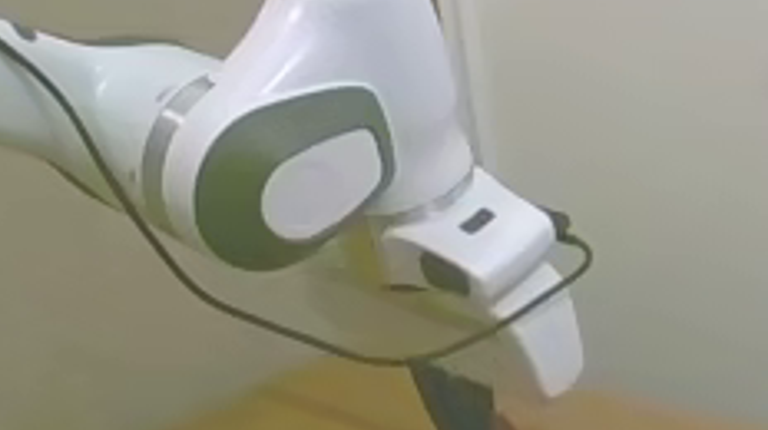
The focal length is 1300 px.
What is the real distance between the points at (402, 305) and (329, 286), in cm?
6.6
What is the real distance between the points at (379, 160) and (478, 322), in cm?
13.0
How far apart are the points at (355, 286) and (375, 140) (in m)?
0.172
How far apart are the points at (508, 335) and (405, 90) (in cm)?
14.8
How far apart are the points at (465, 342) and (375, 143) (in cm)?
15.4
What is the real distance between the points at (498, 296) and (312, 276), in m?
0.170
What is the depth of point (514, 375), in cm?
73.7
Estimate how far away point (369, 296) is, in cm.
79.2
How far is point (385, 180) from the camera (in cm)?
66.3
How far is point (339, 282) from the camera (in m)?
0.807
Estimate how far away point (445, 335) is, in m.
0.761
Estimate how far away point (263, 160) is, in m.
0.609
